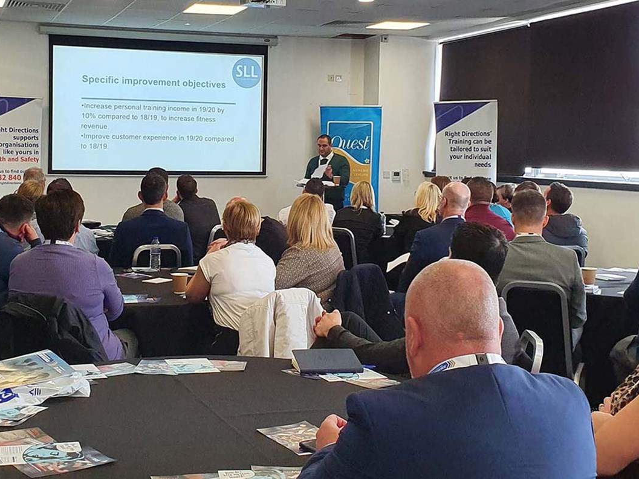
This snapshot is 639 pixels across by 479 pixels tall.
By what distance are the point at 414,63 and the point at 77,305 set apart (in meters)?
9.10

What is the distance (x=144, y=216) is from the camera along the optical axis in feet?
19.6

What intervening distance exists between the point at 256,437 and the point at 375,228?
5.09 m

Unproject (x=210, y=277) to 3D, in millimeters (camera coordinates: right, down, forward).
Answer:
(-562, 195, 4501)

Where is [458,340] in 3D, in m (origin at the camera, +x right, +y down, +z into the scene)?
(0.27, 0.20, 1.69)

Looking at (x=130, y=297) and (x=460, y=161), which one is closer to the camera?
(x=130, y=297)

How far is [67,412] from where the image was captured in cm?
247

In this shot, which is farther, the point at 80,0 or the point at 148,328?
the point at 80,0

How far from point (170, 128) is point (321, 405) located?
946 cm

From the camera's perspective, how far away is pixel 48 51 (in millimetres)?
11071

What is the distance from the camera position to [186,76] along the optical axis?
11.7 metres

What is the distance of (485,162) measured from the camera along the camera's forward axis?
10.6 m

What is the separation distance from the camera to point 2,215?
471 centimetres

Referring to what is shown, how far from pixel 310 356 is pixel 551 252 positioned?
2.14 meters

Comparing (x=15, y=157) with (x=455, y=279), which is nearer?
(x=455, y=279)

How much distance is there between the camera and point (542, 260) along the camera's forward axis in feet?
15.5

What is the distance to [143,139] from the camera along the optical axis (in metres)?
11.5

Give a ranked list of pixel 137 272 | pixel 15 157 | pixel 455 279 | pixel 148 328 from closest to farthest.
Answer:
pixel 455 279 < pixel 148 328 < pixel 137 272 < pixel 15 157

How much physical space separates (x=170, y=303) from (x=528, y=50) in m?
7.01

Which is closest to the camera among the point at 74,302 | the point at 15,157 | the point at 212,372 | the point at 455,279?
the point at 455,279

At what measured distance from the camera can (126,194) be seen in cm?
1160

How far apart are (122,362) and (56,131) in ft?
28.5

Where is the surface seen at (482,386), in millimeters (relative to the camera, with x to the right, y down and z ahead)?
(281, 254, 1512)
